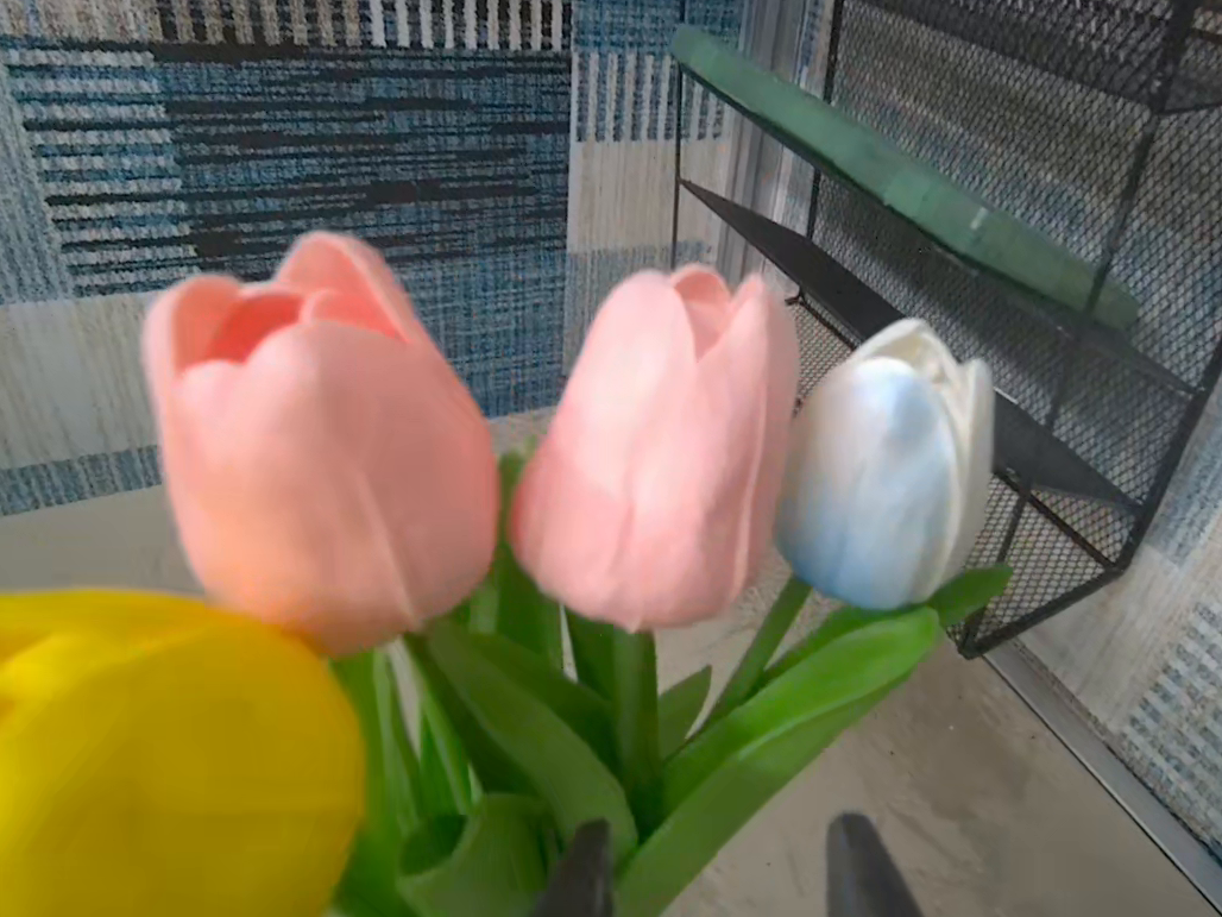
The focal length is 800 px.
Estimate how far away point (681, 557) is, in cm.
9.7
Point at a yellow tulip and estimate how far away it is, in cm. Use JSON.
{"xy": [60, 867], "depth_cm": 5.4}
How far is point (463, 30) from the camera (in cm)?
53.6
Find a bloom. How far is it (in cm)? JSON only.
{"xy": [883, 501], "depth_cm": 12.1}
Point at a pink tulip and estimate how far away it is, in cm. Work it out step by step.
Pixel: (328, 466)
Opposite edges: (260, 284), (391, 636)
Size in the image = √((391 − 260)² + (636 − 284)²) = 376 px
True size ≈ 3.7 cm
Depth = focal length × true size ÷ size in the image = 800 × 3.7 ÷ 376 = 7.9 cm
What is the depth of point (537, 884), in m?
0.13
